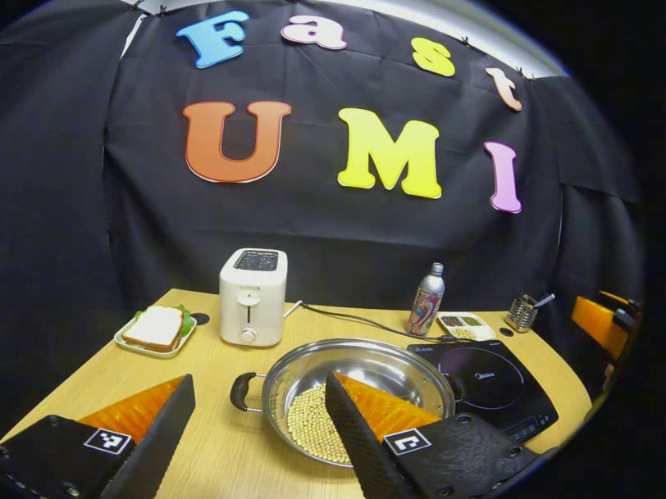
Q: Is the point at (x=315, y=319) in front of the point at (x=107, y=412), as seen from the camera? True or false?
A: False.
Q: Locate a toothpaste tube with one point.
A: Not found.
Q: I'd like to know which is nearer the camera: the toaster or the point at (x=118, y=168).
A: The toaster.
